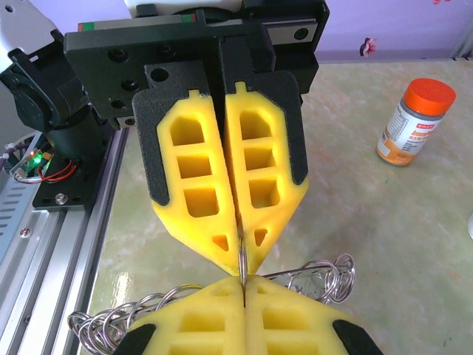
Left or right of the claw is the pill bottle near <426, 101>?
Right.
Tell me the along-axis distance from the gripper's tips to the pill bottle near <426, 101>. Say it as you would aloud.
Twenty-six centimetres.
